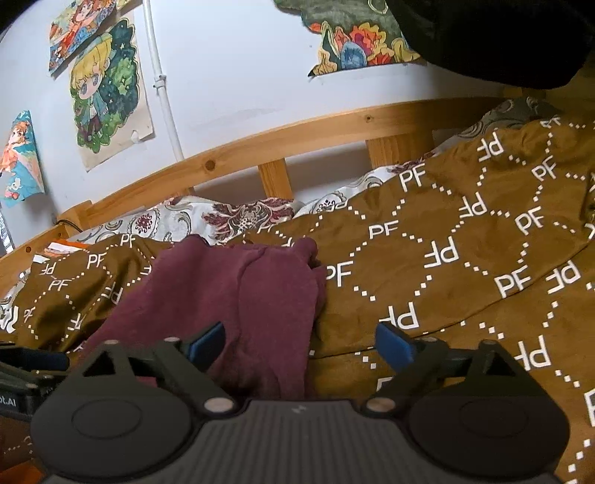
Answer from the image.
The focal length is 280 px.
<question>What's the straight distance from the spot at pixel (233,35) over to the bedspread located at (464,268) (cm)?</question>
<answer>54.9 cm</answer>
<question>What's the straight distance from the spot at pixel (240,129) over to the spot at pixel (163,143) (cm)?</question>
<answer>17.9 cm</answer>
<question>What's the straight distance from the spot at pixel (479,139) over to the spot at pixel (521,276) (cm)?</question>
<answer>15.7 cm</answer>
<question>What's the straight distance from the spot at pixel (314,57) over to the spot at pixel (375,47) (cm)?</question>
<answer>11.6 cm</answer>
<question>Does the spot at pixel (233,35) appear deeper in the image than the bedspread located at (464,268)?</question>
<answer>Yep</answer>
